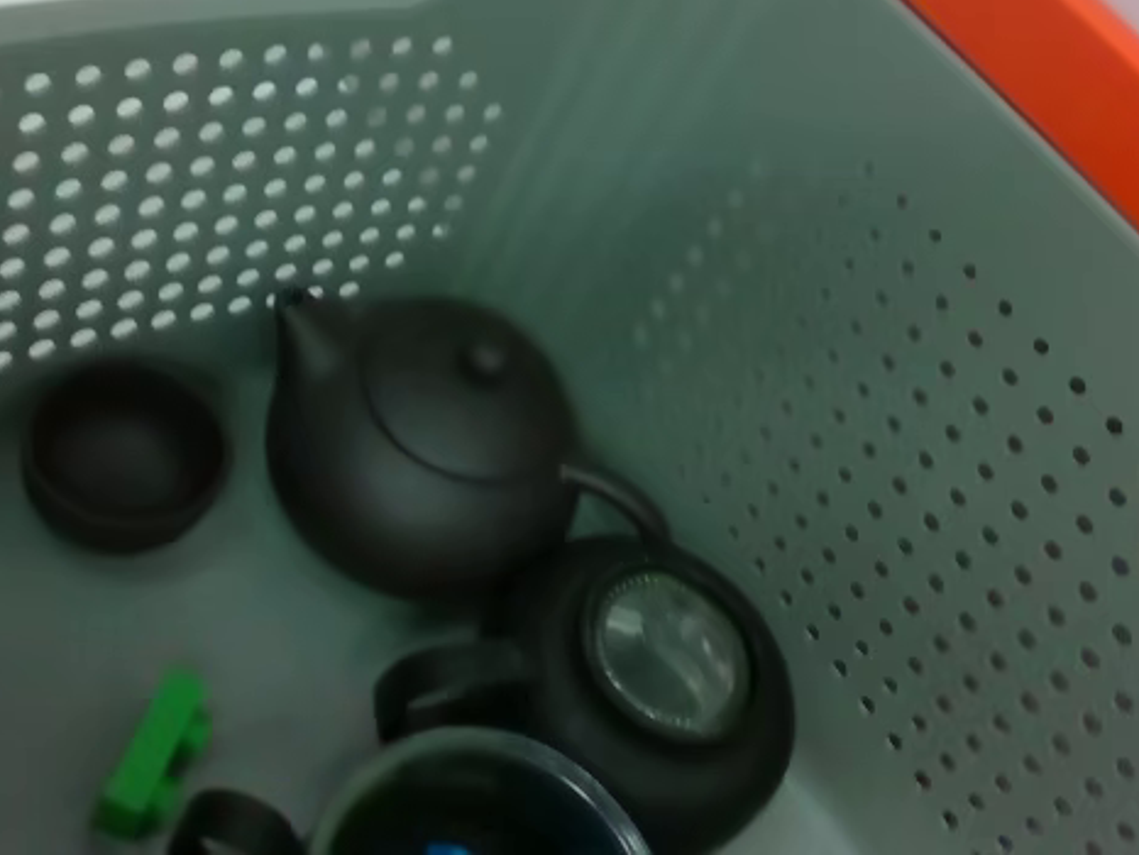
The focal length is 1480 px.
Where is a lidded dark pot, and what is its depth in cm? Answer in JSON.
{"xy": [656, 663], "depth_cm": 33.7}
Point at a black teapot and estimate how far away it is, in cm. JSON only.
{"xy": [419, 448], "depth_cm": 33.8}
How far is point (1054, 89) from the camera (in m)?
0.28
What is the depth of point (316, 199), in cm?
35.3
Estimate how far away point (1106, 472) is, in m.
0.29
